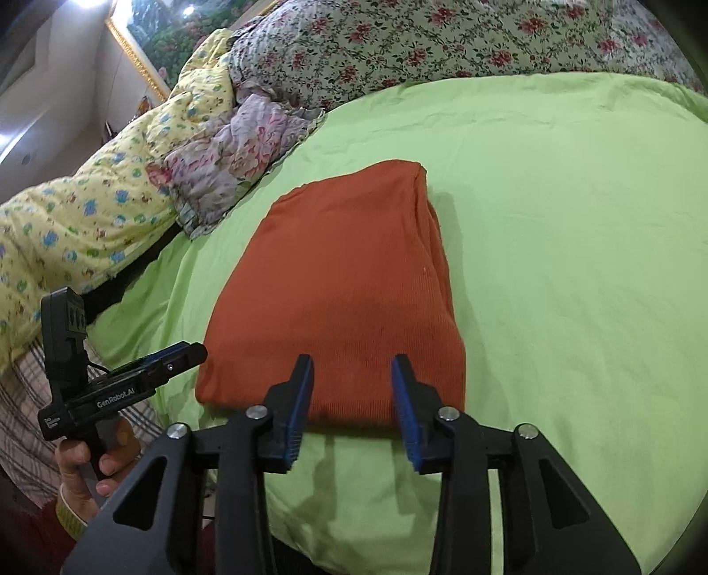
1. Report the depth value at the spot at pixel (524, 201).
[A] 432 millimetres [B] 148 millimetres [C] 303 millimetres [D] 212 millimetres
[D]
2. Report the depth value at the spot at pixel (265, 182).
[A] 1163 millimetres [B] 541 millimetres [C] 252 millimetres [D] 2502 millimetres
[B]
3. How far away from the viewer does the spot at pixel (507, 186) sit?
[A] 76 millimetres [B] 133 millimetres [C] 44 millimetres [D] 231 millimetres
[D]
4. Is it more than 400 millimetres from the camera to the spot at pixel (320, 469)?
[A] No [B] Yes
[A]
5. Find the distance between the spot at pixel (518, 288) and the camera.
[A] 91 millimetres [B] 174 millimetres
[B]
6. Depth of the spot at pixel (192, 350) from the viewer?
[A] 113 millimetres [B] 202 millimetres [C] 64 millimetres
[B]
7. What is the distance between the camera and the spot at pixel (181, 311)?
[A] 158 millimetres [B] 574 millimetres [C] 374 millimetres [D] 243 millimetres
[C]
